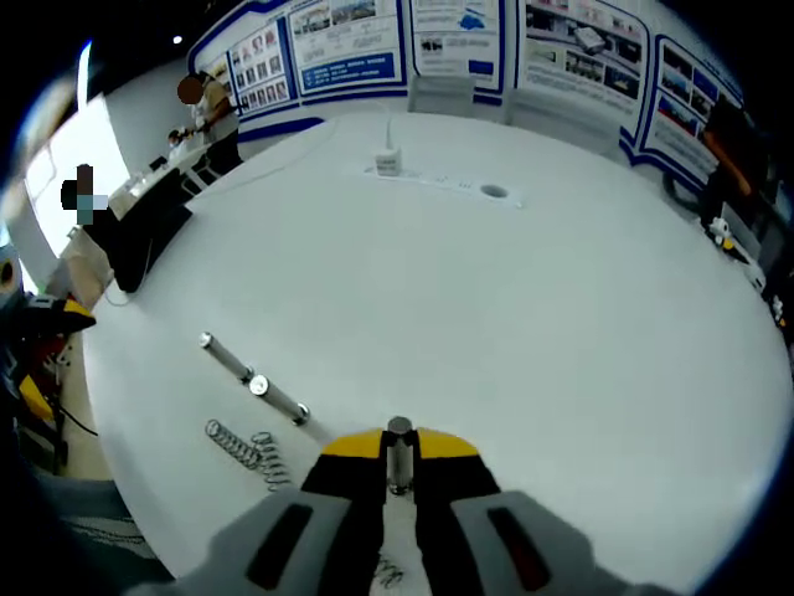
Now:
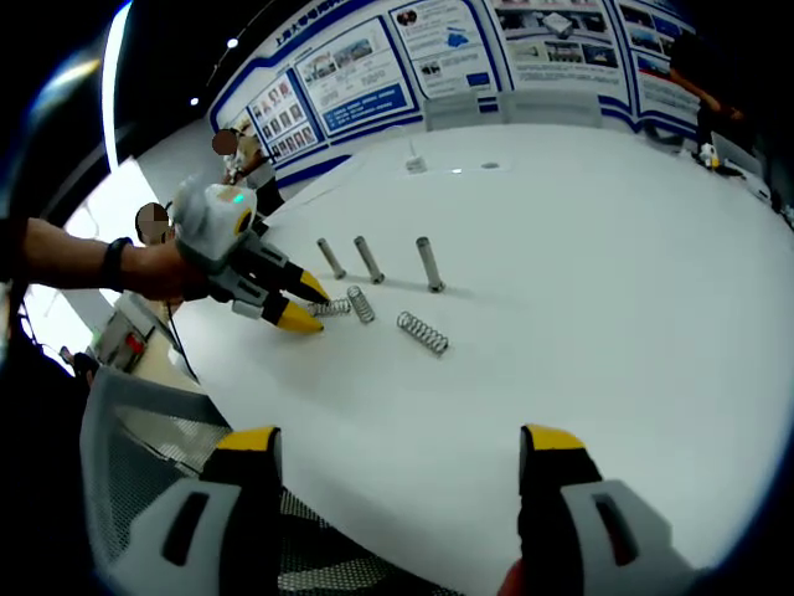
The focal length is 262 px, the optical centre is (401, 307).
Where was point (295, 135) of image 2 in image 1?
[268, 89]
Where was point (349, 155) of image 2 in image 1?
[318, 119]
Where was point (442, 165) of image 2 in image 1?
[419, 169]
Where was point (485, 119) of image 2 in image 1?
[477, 112]
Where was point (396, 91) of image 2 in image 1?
[387, 60]
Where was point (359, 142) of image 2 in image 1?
[332, 106]
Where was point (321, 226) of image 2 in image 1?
[242, 241]
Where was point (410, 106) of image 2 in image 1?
[397, 78]
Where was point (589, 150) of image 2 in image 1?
[611, 196]
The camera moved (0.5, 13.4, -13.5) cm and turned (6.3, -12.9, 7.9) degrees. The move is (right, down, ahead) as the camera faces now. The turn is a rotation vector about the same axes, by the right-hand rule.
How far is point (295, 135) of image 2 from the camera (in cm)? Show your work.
Same point in image 1: (268, 89)
Lens distortion: too large to triangulate
Estimated depth ≈ 253.2 cm
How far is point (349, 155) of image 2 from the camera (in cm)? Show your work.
Same point in image 1: (318, 119)
Lens distortion: too large to triangulate
Estimated depth ≈ 251.4 cm
